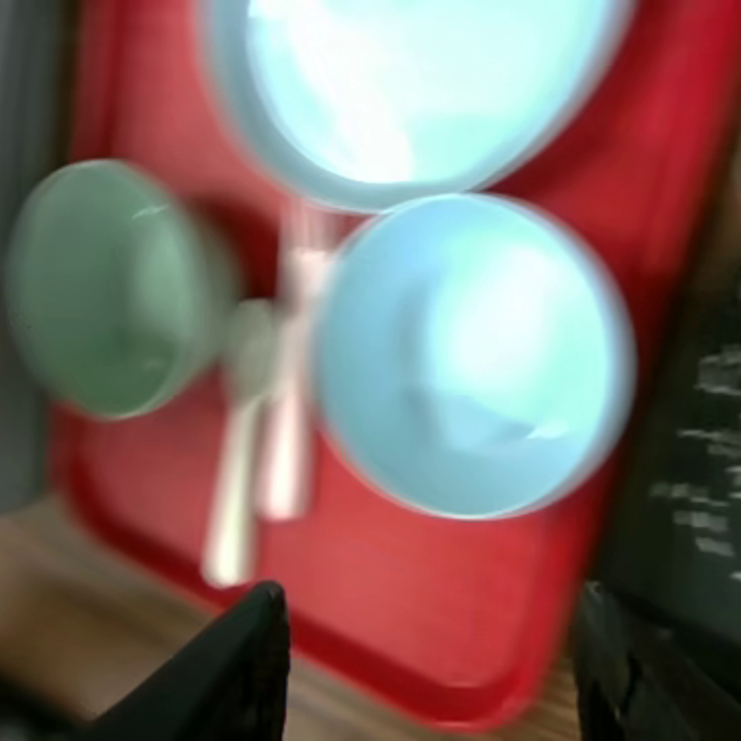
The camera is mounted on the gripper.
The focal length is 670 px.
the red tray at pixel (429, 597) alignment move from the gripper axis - 0.2cm to the left, 15.9cm down
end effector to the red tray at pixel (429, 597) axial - 17.1cm
